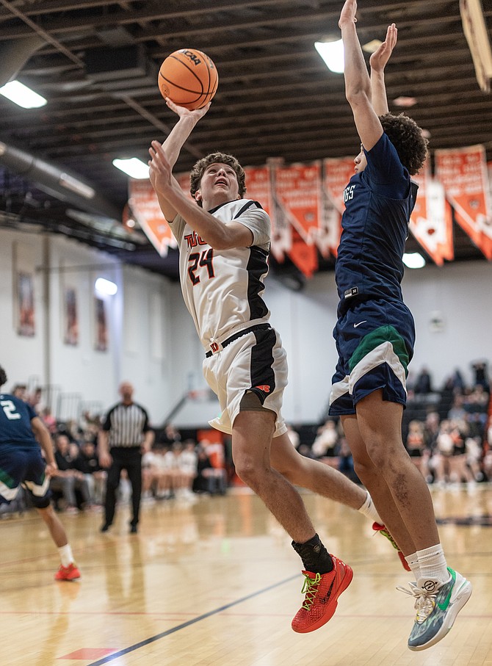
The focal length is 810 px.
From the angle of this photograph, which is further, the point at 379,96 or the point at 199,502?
the point at 199,502

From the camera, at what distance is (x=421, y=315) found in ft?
88.7

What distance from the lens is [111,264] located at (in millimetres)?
24000

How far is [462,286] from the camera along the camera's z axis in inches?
1059

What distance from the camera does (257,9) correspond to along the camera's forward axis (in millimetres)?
9945

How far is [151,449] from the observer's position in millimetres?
20594

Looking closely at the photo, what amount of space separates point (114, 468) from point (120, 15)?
18.7ft

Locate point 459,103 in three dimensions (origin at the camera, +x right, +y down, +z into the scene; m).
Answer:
(3.42, -3.67, 12.99)

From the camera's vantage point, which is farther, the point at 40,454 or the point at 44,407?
the point at 44,407

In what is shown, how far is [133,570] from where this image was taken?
268 inches

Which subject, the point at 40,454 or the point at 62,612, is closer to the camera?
the point at 62,612

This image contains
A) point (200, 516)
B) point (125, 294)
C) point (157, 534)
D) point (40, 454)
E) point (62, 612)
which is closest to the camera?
point (62, 612)

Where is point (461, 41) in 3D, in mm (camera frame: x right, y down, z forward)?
(2885, -3903, 10859)

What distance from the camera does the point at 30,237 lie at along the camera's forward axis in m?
20.0

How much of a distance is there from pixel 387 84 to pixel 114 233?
33.8ft

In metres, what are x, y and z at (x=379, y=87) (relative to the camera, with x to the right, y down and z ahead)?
(0.64, -1.17, 3.87)

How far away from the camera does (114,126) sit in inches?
532

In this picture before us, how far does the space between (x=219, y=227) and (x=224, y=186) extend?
60cm

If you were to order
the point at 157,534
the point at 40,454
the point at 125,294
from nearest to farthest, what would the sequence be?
the point at 40,454 → the point at 157,534 → the point at 125,294

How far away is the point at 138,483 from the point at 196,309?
24.3ft

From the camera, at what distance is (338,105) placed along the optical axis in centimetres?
1277

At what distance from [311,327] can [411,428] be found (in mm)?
7727

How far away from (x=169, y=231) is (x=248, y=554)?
280 inches
